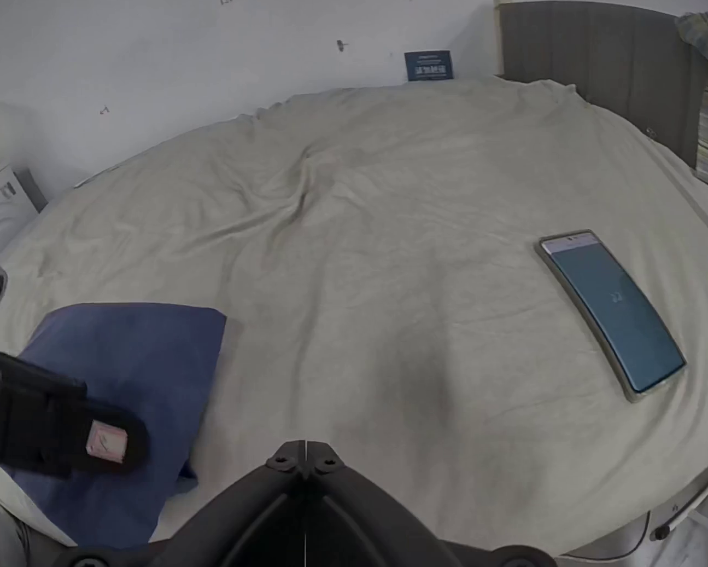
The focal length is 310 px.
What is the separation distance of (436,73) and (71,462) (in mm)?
1341

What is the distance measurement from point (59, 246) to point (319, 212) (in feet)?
1.900

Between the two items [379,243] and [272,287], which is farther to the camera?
[379,243]

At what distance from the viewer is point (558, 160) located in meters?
0.361

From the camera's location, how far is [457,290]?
0.775ft

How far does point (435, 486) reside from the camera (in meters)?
0.141

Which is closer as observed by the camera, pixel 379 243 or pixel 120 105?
pixel 379 243

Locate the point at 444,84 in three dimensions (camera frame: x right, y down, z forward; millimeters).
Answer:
(300, -611, 824)

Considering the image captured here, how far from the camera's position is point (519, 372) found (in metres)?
0.182

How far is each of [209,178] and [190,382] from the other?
41.0cm

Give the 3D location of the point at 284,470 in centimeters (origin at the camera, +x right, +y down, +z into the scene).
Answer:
(-1.8, 5.3, 7.6)

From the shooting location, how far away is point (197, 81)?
2.979 feet

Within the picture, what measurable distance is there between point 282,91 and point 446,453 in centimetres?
120.1

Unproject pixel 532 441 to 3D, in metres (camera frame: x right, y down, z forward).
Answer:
(0.109, 0.089, 0.150)

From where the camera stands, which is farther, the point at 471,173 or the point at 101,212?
the point at 101,212

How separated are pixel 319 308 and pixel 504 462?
17.0 cm

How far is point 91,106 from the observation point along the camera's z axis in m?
0.847

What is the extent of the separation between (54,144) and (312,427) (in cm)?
171.3

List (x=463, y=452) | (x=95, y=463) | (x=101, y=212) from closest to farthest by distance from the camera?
(x=95, y=463) < (x=463, y=452) < (x=101, y=212)

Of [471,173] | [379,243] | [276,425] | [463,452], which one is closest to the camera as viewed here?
[463,452]

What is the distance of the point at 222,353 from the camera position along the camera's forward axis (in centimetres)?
22.3

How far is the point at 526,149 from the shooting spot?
39.2cm

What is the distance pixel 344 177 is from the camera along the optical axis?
1.224ft
